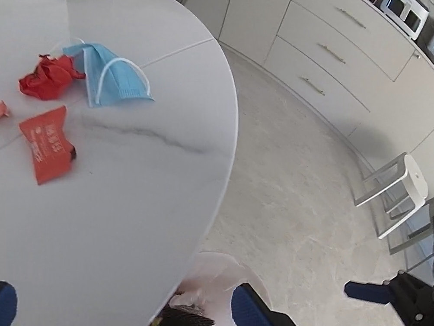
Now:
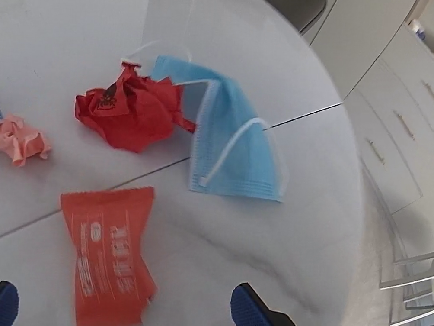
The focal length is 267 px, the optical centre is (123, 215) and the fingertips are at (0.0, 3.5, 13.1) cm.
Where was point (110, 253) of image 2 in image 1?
[46, 135]
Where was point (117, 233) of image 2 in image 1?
[48, 127]
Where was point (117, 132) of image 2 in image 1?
[44, 92]
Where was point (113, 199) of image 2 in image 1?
[45, 116]
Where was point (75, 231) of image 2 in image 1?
[28, 134]
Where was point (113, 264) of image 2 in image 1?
[49, 139]
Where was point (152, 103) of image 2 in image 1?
[58, 70]
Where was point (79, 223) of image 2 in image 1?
[30, 130]
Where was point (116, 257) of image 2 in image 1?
[50, 135]
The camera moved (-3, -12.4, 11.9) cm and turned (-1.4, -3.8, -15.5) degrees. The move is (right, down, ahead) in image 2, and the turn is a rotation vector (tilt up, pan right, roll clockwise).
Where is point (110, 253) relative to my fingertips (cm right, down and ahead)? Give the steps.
Match in image 1: (46, 135)
Lens distortion: too large to triangulate
Estimated depth ≈ 14.1 cm
Right of the camera = (x − centre x) × depth ÷ focal length = (110 − 123) × 14.1 ÷ 267 = -0.7 cm
Down from the camera = (y − centre y) × depth ÷ focal length = (253 − 215) × 14.1 ÷ 267 = 2.0 cm
Offset = (right, down, depth) − fingertips = (-0.7, 2.0, 14.1) − (0.0, 3.5, 13.1) = (-0.7, -1.5, 1.0) cm
Between the fingers? maybe
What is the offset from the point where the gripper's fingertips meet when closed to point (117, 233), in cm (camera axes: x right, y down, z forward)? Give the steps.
Match in image 1: (48, 127)
Lens distortion: too large to triangulate
Estimated depth ≈ 14.5 cm
Right of the camera = (x − centre x) × depth ÷ focal length = (117 − 123) × 14.5 ÷ 267 = -0.3 cm
Down from the camera = (y − centre y) × depth ÷ focal length = (233 − 215) × 14.5 ÷ 267 = 1.0 cm
Offset = (right, down, depth) − fingertips = (-0.3, 1.0, 14.5) − (0.0, 3.5, 13.1) = (-0.3, -2.5, 1.4) cm
Between the fingers? no
